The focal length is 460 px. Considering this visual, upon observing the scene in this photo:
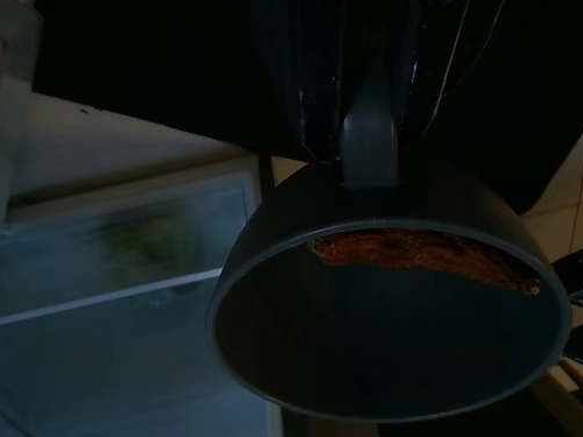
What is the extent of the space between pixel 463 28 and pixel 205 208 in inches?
29.42

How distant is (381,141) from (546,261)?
0.045 meters

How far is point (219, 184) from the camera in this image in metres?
0.801

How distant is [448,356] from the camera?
14.8 cm

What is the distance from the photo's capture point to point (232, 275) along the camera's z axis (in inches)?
3.84

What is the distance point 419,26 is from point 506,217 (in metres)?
0.049

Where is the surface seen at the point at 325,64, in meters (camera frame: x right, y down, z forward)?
(0.005, -0.024, 0.069)

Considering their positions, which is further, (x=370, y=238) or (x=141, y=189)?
(x=141, y=189)

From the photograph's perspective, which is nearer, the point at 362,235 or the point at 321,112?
the point at 321,112

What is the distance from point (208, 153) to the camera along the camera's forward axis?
81.1cm

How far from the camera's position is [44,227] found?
0.794m

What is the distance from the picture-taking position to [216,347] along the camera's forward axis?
0.396 ft

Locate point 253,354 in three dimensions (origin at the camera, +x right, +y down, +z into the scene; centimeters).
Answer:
(-1.1, 4.1, 14.0)

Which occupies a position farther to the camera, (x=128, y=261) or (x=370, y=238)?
(x=128, y=261)

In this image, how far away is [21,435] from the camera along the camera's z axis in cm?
74.6

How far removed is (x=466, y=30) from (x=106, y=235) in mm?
796

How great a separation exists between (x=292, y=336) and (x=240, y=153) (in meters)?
0.684

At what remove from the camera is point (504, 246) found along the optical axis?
0.276 ft

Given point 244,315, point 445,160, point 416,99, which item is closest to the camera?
point 416,99

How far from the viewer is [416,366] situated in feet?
0.507

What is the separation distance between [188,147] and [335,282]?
672 mm

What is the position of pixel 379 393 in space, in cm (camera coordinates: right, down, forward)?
(2.9, 5.9, 15.5)

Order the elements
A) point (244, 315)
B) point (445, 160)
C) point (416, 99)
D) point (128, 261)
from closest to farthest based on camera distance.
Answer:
point (416, 99) < point (445, 160) < point (244, 315) < point (128, 261)
